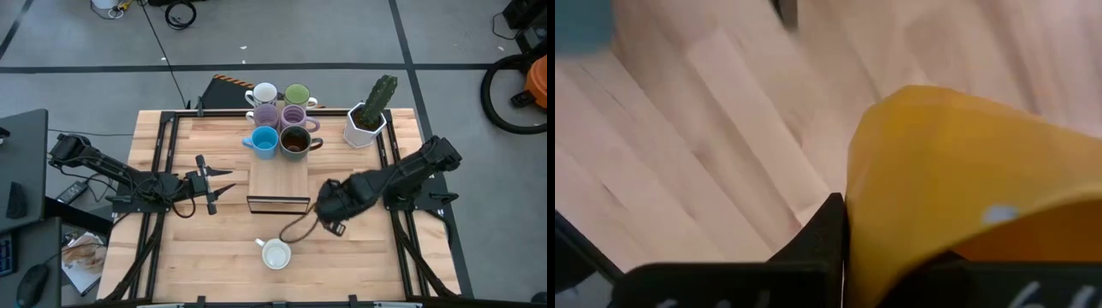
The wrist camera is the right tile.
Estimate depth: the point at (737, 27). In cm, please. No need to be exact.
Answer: Roughly 24 centimeters.
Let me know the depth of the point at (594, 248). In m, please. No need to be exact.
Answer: Depth: 0.29 meters.
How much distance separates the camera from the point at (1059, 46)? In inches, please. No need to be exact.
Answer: That's 11 inches.
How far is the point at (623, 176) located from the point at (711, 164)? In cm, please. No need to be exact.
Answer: roughly 9 centimeters
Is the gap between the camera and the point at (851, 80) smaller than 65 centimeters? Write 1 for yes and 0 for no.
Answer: 1
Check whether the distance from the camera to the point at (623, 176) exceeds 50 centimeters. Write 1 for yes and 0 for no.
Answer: 0
